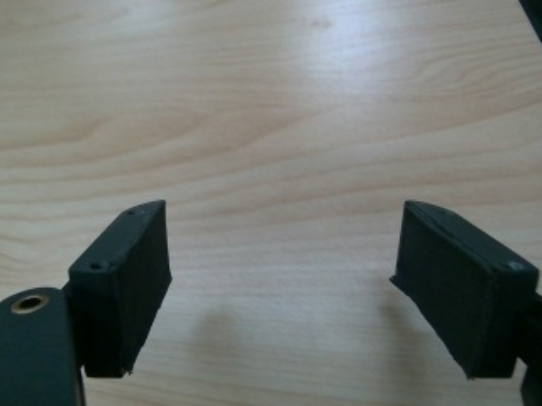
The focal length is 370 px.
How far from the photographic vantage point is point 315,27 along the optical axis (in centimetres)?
19.3

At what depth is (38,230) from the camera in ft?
0.472

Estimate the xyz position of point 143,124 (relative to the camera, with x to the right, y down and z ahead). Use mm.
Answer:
(-60, -37, 169)

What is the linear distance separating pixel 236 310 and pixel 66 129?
0.413 feet

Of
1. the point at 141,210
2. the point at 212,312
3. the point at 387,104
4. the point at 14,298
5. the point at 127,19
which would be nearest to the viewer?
the point at 14,298

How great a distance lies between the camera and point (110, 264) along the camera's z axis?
6.7 centimetres

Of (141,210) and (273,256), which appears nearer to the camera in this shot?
(141,210)

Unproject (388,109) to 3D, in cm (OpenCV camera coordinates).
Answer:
(4.9, -3.9, 15.7)

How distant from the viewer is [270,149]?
15.3 cm

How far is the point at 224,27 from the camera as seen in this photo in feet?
0.666

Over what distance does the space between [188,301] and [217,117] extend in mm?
85

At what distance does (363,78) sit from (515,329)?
0.127 m

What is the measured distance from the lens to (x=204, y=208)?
5.55 inches

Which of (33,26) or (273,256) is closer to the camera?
(273,256)

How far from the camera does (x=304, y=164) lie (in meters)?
0.146

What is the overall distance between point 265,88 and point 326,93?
2.9 centimetres

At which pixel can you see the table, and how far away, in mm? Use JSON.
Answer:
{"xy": [276, 127], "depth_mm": 159}

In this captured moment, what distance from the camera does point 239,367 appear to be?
0.110 m
